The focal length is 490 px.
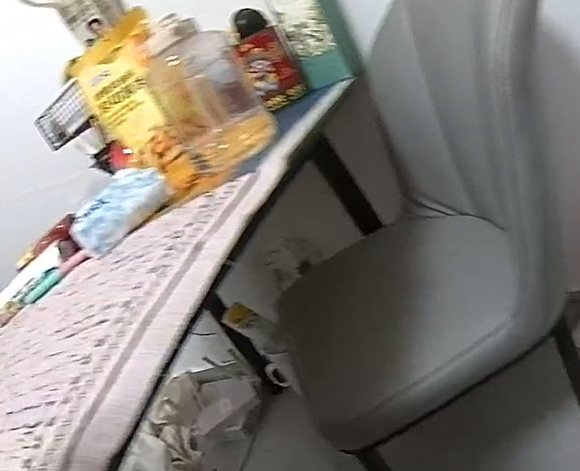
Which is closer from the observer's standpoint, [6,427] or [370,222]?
[6,427]

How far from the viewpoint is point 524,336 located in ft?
1.850

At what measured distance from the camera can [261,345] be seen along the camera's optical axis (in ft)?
4.202

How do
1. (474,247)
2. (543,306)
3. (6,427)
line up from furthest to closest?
(474,247)
(543,306)
(6,427)

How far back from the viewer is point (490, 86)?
0.469m

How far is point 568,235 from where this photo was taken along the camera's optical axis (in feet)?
3.069

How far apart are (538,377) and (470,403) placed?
0.547ft

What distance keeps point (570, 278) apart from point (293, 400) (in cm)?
82.7

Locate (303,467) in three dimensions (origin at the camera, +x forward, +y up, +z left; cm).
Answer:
(111.6, -56.5, -2.0)

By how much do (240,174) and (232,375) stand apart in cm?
100.8

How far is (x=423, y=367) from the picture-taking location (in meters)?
0.576

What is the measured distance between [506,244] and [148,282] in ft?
1.776

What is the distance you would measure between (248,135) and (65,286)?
314 millimetres

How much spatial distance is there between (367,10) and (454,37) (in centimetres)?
22.5

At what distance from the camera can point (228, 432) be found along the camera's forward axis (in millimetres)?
1346

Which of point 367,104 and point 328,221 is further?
point 328,221

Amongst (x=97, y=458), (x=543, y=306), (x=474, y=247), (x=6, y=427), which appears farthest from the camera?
(x=474, y=247)

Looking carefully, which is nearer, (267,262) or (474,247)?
(474,247)

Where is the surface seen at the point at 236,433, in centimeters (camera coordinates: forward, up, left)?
(133.6, -55.8, 16.9)

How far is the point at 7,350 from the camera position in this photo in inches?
23.21

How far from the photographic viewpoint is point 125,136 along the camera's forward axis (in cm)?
77.2

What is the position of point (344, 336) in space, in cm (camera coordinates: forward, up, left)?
(71.8, -15.0, -8.1)

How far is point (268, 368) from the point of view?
1.349 m
